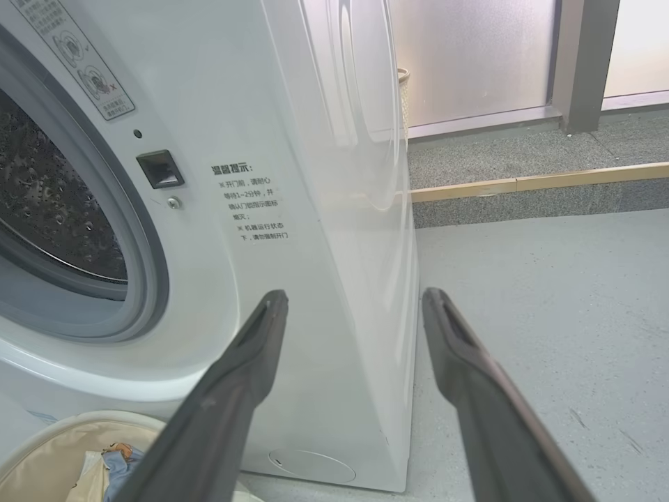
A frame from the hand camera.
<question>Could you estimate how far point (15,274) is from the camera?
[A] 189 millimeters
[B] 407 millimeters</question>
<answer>B</answer>
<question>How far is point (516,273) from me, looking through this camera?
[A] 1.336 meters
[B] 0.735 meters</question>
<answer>B</answer>
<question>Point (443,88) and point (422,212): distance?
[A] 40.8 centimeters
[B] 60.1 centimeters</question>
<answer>A</answer>
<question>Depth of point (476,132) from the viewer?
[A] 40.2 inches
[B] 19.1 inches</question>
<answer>A</answer>
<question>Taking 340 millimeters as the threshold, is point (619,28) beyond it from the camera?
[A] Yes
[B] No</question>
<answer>A</answer>
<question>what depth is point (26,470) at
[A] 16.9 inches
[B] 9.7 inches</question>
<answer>A</answer>
